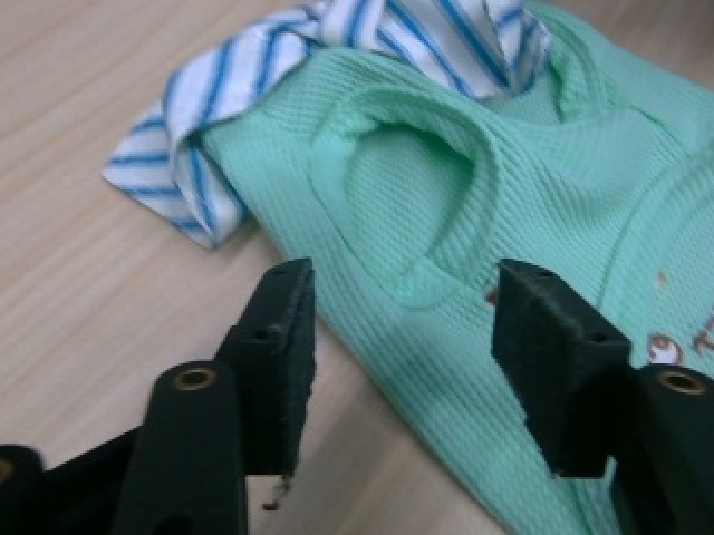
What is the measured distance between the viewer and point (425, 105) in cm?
15.4

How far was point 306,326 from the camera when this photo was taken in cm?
9.2

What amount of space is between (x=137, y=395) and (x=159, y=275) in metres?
0.04

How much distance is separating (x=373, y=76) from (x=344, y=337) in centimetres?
8.5

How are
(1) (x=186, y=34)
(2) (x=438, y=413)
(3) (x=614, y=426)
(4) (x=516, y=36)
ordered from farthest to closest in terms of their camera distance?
(1) (x=186, y=34)
(4) (x=516, y=36)
(2) (x=438, y=413)
(3) (x=614, y=426)

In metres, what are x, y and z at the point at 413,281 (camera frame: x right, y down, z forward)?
(0.018, 0.005, 0.152)

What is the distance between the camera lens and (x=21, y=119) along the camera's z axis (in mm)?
182

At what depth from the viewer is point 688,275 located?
0.16 m

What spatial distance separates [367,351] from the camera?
5.42 inches

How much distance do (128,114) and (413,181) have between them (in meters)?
0.11

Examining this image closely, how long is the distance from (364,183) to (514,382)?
9.4cm

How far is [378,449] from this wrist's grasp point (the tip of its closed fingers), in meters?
0.05

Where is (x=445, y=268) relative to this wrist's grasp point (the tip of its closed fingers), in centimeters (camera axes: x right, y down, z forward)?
(1.7, -0.7, 4.1)

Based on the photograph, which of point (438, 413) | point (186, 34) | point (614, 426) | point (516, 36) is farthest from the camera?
point (186, 34)

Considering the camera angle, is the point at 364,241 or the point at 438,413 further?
the point at 364,241

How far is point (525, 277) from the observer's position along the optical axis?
0.302ft

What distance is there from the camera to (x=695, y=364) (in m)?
0.14

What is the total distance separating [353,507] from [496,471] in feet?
0.13

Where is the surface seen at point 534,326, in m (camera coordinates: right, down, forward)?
(0.031, 0.010, 0.085)

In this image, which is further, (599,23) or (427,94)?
(599,23)

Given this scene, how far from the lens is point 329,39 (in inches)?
6.28

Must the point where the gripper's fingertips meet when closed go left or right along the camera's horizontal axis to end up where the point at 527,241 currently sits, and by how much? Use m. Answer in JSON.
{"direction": "right", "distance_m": 0.042}

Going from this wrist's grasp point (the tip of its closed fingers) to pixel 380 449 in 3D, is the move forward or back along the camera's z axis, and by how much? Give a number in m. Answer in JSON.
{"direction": "forward", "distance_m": 0.020}

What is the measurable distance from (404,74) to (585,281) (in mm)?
88

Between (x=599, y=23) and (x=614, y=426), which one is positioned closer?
(x=614, y=426)

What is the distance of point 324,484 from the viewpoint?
0.13 metres

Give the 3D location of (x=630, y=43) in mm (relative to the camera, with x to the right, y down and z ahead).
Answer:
(116, -96, 203)
